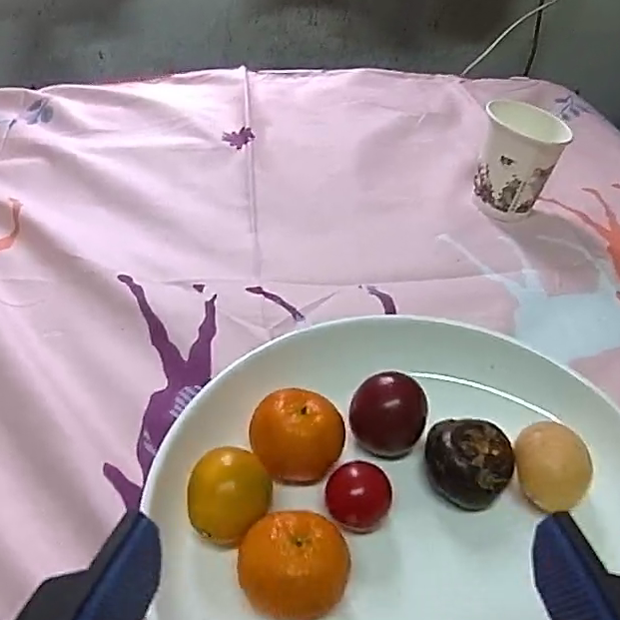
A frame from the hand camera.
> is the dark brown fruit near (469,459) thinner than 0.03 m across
no
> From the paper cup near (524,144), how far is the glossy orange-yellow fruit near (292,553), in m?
about 0.342 m
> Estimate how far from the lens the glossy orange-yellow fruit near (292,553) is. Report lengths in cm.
about 22.6 cm
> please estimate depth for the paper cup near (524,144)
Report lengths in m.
about 0.424 m
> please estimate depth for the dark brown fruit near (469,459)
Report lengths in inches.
about 11.0 in
